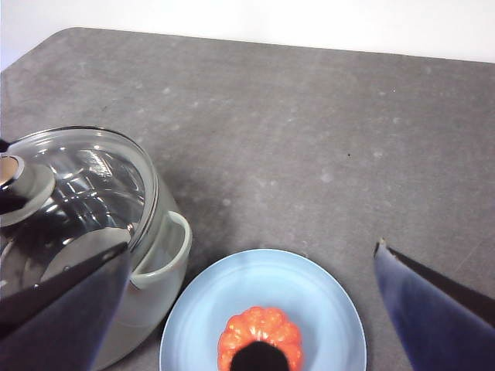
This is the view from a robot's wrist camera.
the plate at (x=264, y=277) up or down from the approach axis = Down.
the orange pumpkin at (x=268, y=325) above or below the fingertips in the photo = Below.
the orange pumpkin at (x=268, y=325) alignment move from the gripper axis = 0.5 inches to the right / 6.3 inches down.
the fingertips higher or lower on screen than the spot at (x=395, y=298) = Higher.
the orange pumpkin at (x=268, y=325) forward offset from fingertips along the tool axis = 5.2 inches.
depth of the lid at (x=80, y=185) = 16.7 inches.
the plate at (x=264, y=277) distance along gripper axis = 8.7 inches.
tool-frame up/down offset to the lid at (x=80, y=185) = 3.3 inches down.
